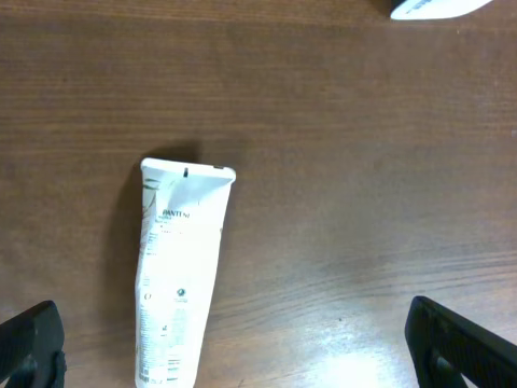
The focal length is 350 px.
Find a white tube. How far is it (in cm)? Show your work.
Position in the image: (186, 188)
Endpoints: (137, 272), (215, 276)
Size in the image = √((215 − 137)² + (276 − 272)²) = 78 px
True size ≈ 6.1 cm
Depth = focal length × true size / size in the image = 350 × 6.1 / 78 = 27.4 cm
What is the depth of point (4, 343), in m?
0.072
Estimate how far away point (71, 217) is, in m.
0.276
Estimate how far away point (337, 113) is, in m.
0.319
